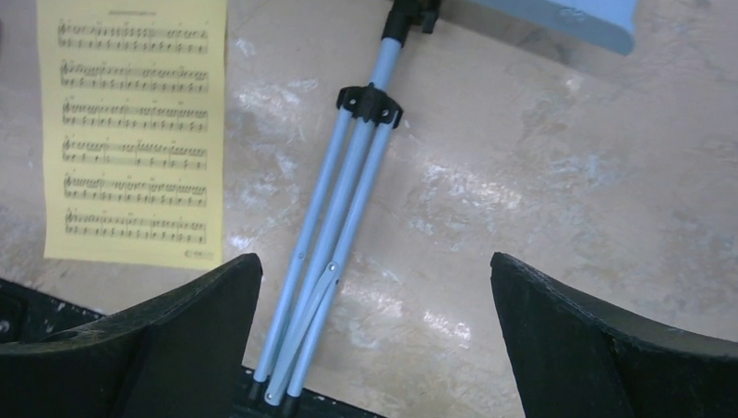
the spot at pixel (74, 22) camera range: 44.6 centimeters.
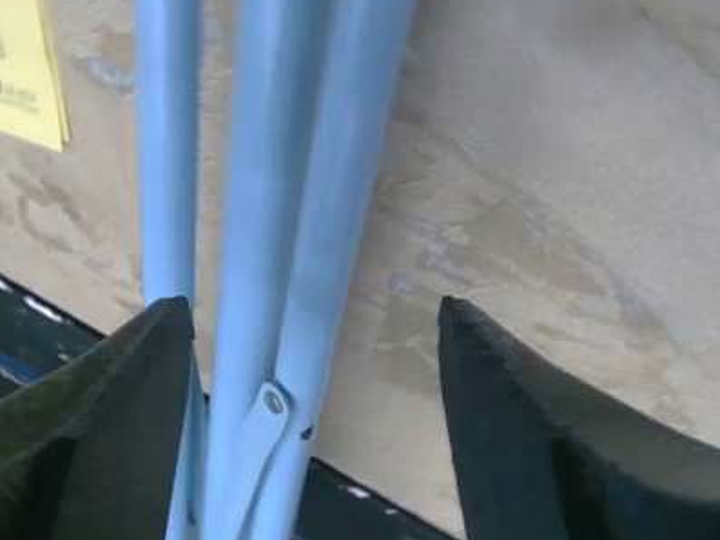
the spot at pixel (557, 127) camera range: 19.4 centimeters.
